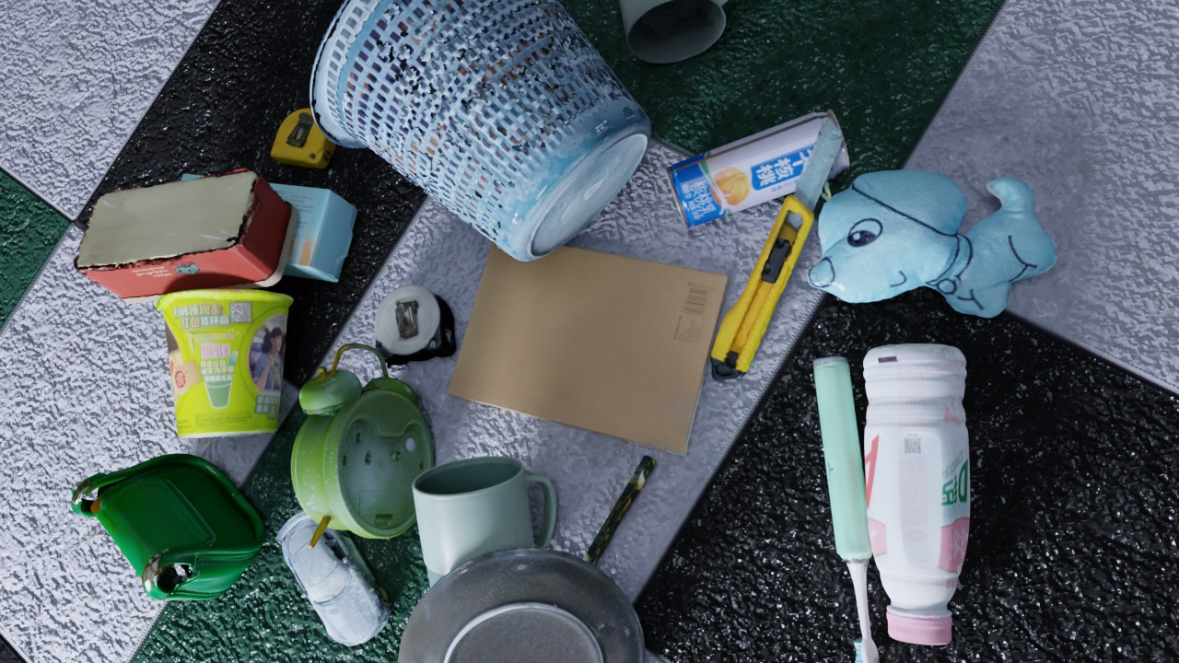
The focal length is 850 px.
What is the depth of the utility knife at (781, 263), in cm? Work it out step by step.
Edge pixels: (837, 123), (720, 377)
True size across the view: about 21.2 cm
Size in pixels = sqrt((837 - 720)^2 + (377 - 123)^2) = 280 px
Distance = focal length * true size / size in pixels = 850 * 21.2 / 280 = 64.4 cm
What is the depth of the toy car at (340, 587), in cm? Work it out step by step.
Edge pixels: (296, 514), (371, 639)
True size across the view: about 12.1 cm
Size in pixels = sqrt((371 - 296)^2 + (639 - 514)^2) = 146 px
Distance = focal length * true size / size in pixels = 850 * 12.1 / 146 = 70.4 cm
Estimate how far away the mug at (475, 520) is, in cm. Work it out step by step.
Edge pixels: (418, 533), (554, 487)
True size across the view: about 10.9 cm
Size in pixels = sqrt((554 - 418)^2 + (533 - 487)^2) = 144 px
Distance = focal length * true size / size in pixels = 850 * 10.9 / 144 = 64.3 cm
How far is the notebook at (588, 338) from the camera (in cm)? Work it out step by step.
Edge pixels: (472, 309), (706, 365)
True size across the view: about 19.9 cm
Size in pixels = sqrt((706 - 472)^2 + (365 - 309)^2) = 241 px
Distance = focal length * true size / size in pixels = 850 * 19.9 / 241 = 70.2 cm
